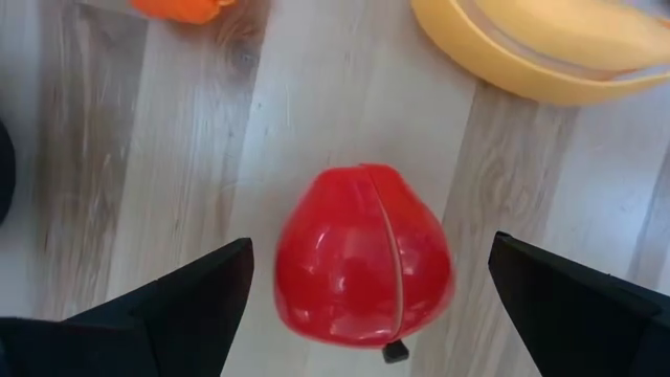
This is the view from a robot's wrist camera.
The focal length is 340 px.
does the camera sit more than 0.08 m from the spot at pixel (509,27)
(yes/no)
yes

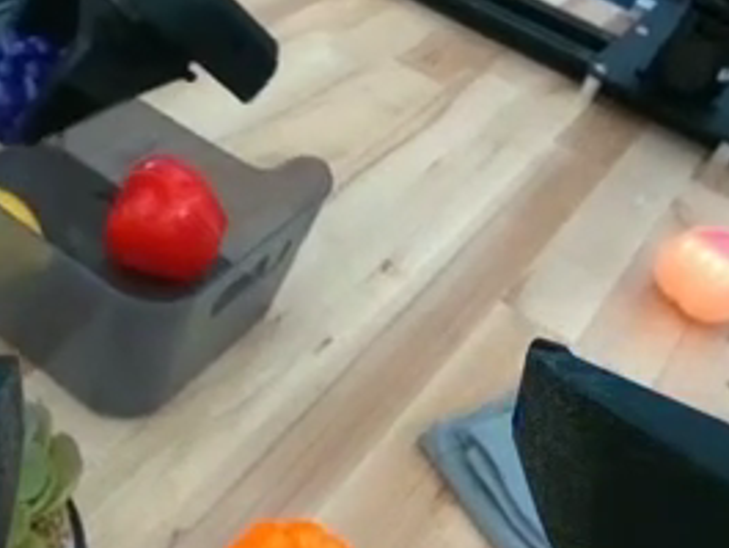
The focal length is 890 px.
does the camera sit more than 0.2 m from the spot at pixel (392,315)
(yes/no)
yes

